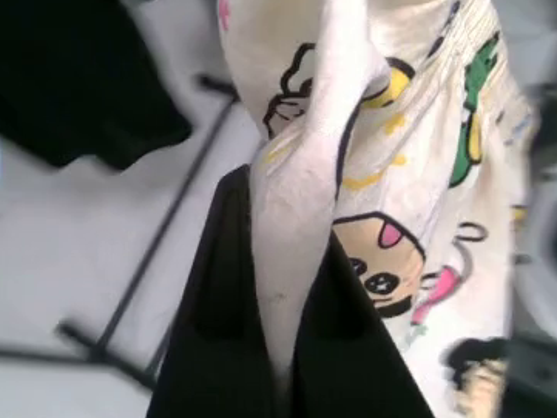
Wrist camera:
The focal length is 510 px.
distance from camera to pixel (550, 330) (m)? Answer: It's roughly 0.332 m from the lens.
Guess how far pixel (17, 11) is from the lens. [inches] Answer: Depth: 21.4 in.
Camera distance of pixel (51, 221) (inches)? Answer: The depth is 51.0 in.
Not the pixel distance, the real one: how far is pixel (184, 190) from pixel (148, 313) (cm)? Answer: roughly 31.5 cm
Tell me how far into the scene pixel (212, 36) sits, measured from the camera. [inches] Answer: That's 54.7 in.
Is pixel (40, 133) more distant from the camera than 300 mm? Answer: Yes.
